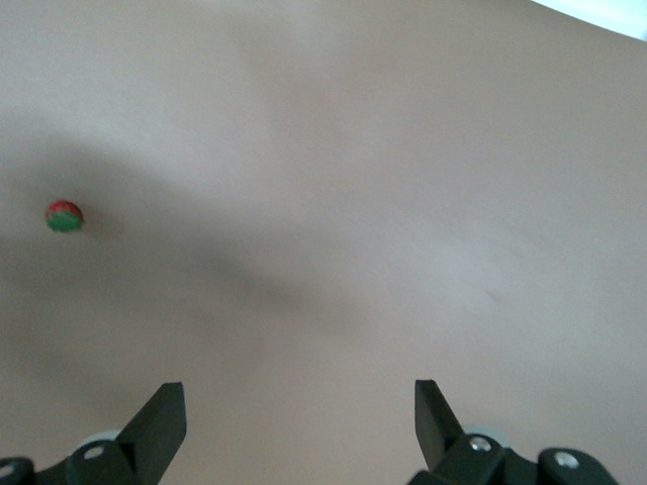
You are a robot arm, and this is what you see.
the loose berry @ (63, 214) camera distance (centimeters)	41
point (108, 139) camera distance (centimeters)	41
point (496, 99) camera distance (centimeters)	38
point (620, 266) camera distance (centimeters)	37
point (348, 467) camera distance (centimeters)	39
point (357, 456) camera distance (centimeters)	39
